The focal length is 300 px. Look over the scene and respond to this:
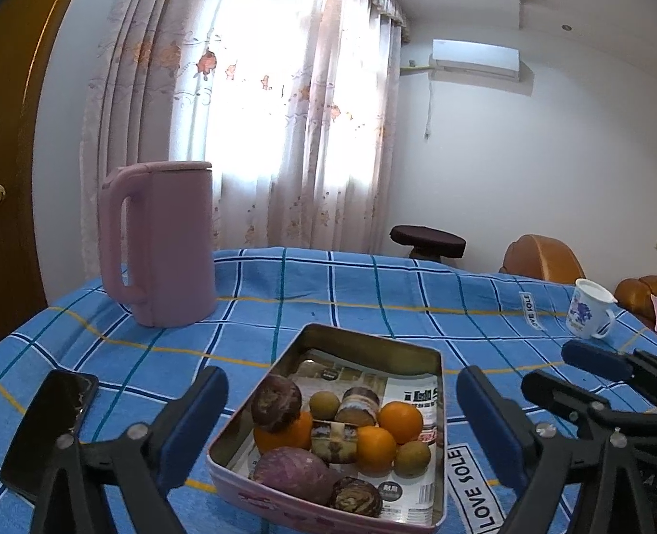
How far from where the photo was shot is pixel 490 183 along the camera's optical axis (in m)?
2.23

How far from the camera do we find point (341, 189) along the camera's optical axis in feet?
6.47

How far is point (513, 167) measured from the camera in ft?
6.86

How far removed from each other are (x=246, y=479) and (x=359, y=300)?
35.8cm

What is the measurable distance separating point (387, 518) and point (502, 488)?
101 mm

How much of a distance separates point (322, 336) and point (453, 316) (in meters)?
0.26

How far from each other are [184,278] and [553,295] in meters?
0.69

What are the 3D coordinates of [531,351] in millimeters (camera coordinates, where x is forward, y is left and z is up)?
(359, -309, -125)

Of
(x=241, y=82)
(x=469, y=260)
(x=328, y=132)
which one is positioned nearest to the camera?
(x=241, y=82)

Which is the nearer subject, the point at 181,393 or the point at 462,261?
the point at 181,393

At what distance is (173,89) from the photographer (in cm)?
76.4

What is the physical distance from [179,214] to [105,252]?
0.344 ft

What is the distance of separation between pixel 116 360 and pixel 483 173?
8.908ft

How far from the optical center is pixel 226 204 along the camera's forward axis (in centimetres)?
120.6

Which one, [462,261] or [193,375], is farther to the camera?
[462,261]

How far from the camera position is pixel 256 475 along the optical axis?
0.451ft

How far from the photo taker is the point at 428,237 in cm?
215.0

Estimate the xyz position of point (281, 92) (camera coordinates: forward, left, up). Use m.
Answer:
(1.248, 0.235, 0.858)

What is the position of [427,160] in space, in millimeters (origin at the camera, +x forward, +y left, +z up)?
(2461, -890, 984)

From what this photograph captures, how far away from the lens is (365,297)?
0.47 m

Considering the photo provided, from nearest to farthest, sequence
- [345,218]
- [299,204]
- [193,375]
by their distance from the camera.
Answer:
[193,375] < [299,204] < [345,218]

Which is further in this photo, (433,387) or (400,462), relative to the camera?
(433,387)

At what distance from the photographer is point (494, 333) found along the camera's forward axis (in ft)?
1.34
